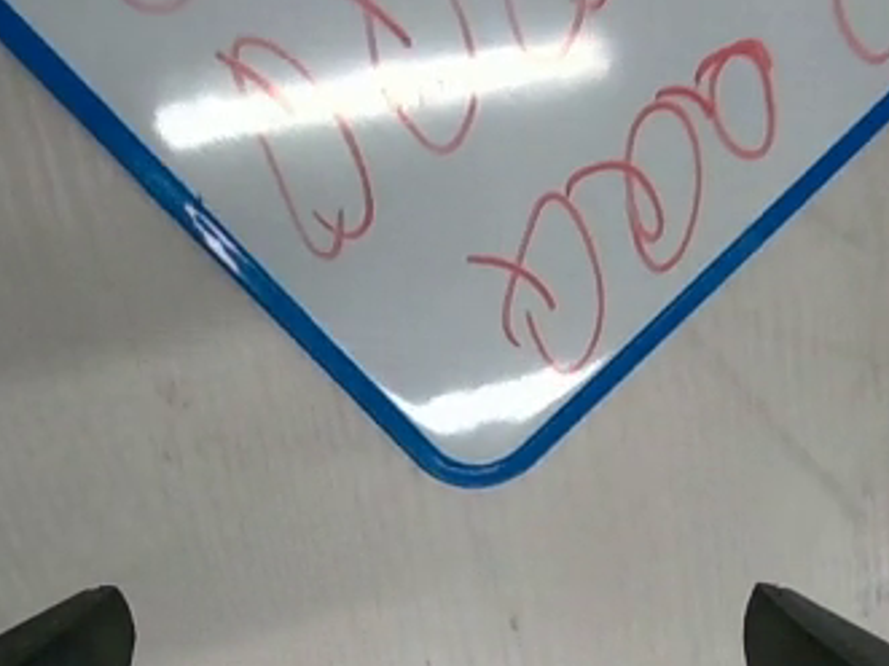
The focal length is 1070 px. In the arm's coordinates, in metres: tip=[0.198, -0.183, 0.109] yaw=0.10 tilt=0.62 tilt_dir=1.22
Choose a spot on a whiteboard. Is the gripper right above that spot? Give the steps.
Whiteboard: at (479, 89)
Spot straight below the gripper: (281, 429)
Offset right in the image ≈ 0.044 m
Offset up in the image ≈ 0.072 m
Image right, in the arm's axes = (cos(yaw), sin(yaw)) = (cos(0.10), sin(0.10)) = (0.995, 0.100)
Image up, in the arm's axes = (-sin(yaw), cos(yaw)) = (-0.100, 0.995)
Move = offset right · image right + offset up · image up = 0.044 · (0.995, 0.100) + 0.072 · (-0.100, 0.995) = (0.037, 0.076) m
Goal = tip + move = (0.198, -0.183) + (0.037, 0.076) = (0.235, -0.107) m
Length of the move = √(0.037² + 0.076²) = 0.085 m
Lined up (within 0.02 m)? 0.085 ≥ 0.02, so no
